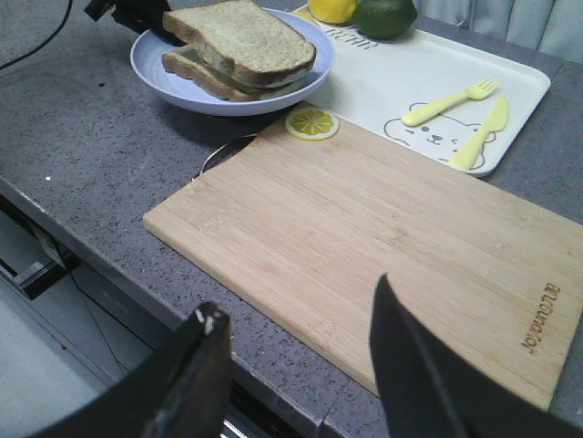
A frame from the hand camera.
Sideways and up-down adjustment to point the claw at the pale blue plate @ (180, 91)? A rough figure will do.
0.12 m to the left; 0.02 m up
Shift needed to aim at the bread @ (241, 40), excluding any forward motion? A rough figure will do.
0.06 m to the left; 0.07 m up
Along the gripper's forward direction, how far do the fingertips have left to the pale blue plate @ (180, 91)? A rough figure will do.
0.41 m
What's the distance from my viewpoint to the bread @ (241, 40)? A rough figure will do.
0.48 m
